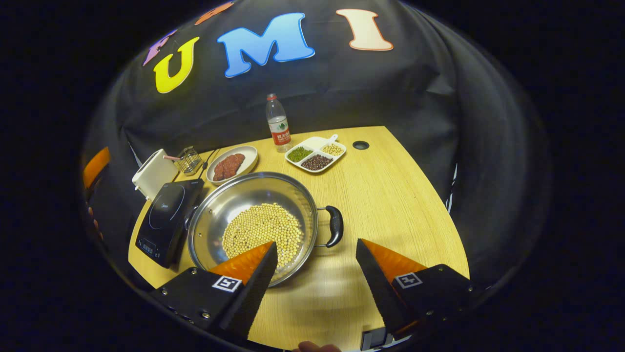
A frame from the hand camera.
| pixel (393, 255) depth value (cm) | 9.9 |
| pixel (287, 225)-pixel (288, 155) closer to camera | pixel (287, 225) |
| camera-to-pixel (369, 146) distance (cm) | 47.7 |
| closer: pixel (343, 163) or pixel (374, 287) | pixel (374, 287) |
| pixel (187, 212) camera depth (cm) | 30.1 |
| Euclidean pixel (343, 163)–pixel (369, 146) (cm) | 12.7 |
